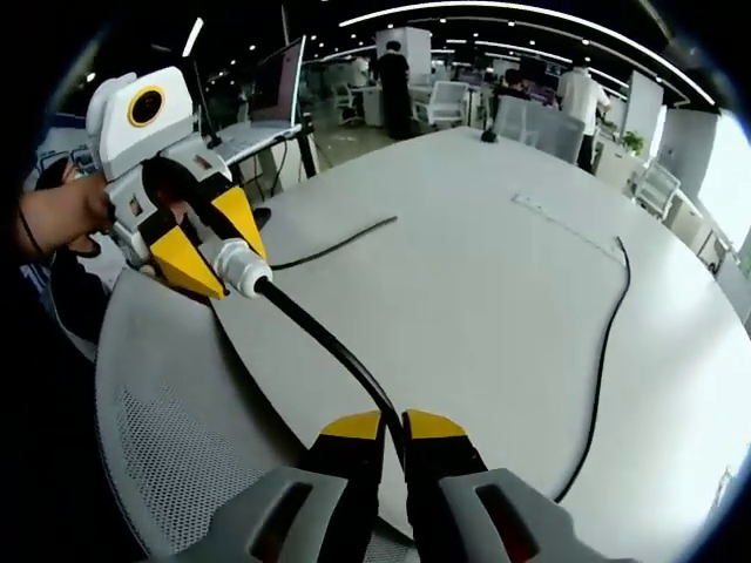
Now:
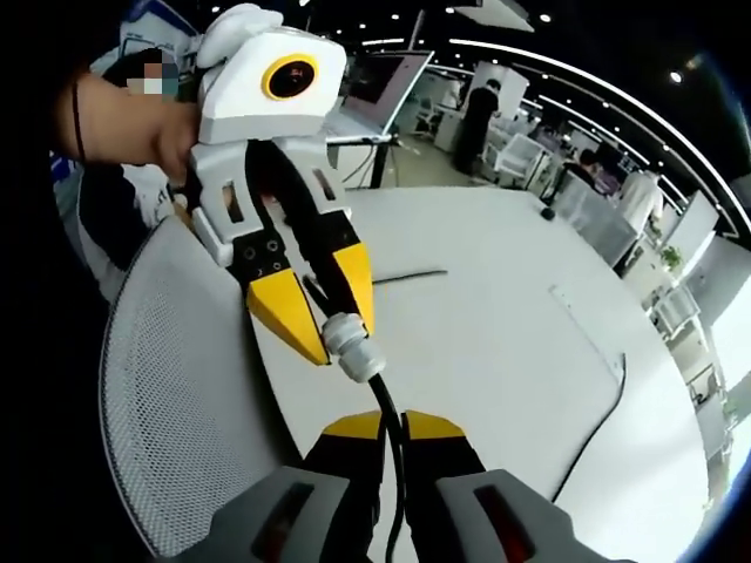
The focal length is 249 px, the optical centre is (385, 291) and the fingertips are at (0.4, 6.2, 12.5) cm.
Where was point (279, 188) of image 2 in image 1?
[168, 181]
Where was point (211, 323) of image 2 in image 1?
[186, 346]
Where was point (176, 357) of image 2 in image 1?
[160, 384]
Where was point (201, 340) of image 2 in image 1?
[179, 363]
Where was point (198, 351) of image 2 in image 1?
[179, 373]
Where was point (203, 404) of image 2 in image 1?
[193, 419]
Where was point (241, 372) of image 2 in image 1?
[226, 382]
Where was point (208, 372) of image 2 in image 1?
[192, 389]
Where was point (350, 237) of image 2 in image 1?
[229, 187]
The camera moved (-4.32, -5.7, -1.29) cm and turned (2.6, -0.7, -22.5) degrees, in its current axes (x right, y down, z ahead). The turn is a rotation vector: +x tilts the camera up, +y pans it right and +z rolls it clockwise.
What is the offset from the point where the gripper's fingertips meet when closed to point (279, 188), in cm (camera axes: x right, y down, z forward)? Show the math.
Match in image 1: (168, 181)
Lens distortion: too large to triangulate
Depth by eye ≈ 13.8 cm
Right of the camera ≈ -6.7 cm
Down from the camera ≈ -6.5 cm
Offset = (right, down, depth) - fingertips = (-6.7, -6.5, 13.8) - (0.4, 6.2, 12.5) = (-7.1, -12.7, 1.3) cm
Between the fingers? no
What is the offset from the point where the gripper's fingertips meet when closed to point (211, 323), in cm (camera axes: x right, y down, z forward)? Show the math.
Match in image 1: (186, 346)
Lens distortion: too large to triangulate
Depth by eye ≈ 24.8 cm
Right of the camera ≈ -21.2 cm
Down from the camera ≈ 3.9 cm
Offset = (right, down, depth) - fingertips = (-21.2, 3.9, 24.8) - (0.4, 6.2, 12.5) = (-21.6, -2.3, 12.3) cm
Between the fingers? no
